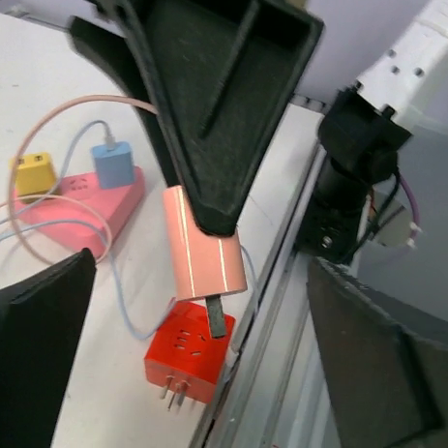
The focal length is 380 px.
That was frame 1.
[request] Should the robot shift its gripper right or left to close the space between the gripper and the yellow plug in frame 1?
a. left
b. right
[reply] a. left
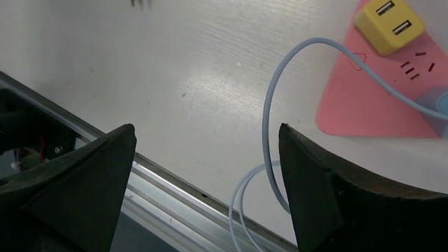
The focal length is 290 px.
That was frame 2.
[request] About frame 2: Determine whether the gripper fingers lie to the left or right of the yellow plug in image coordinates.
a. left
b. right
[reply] a. left
